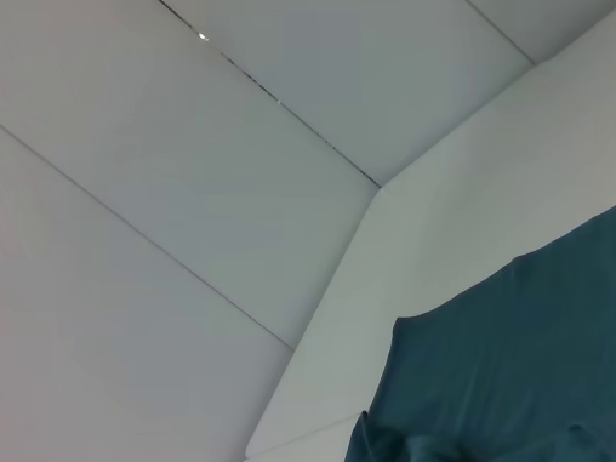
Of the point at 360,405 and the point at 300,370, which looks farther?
the point at 300,370

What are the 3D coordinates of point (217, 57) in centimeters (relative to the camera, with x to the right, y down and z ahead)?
(-15.5, -29.8, 126.6)

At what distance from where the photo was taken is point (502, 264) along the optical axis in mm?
745

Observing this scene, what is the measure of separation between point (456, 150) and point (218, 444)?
0.563 metres

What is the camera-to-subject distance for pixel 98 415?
3.211 ft

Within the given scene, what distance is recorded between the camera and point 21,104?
1.062 meters

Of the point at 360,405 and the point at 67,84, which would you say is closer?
the point at 360,405

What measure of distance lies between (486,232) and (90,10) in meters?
0.725

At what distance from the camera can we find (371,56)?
116.4 cm

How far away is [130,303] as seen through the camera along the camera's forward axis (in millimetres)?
1052

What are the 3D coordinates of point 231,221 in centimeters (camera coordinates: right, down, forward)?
(-12.4, -1.6, 117.9)

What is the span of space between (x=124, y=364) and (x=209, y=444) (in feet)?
0.544

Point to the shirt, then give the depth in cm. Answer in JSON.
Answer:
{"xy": [526, 410], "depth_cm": 54.4}

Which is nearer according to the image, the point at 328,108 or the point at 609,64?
the point at 609,64

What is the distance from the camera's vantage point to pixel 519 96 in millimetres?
1063

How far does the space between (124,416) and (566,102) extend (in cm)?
69.8

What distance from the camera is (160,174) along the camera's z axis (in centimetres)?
114.1

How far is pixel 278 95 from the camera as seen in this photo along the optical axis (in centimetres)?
128.2
